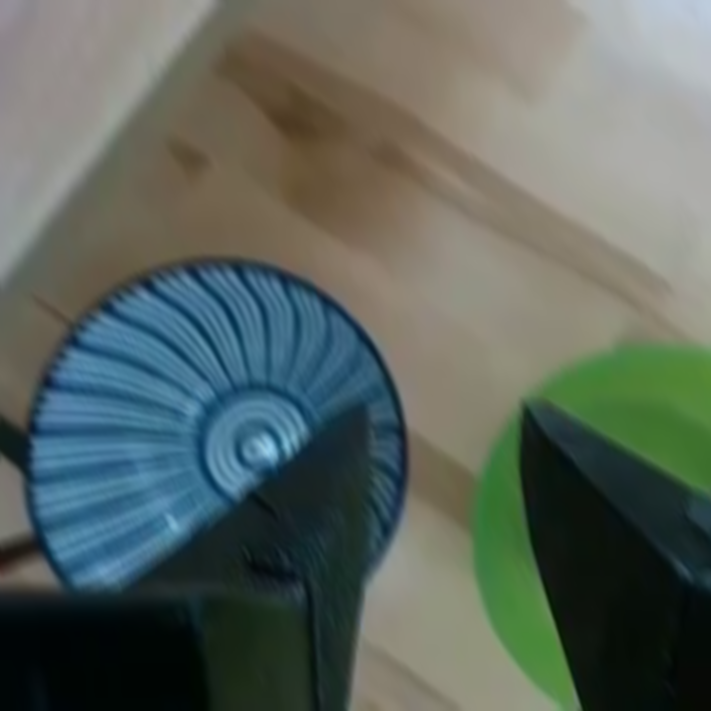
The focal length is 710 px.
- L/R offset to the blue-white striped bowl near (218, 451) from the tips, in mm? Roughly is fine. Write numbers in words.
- Seventy-six millimetres to the left.
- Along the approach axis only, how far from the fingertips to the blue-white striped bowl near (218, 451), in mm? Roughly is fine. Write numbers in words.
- One hundred thirty-four millimetres.
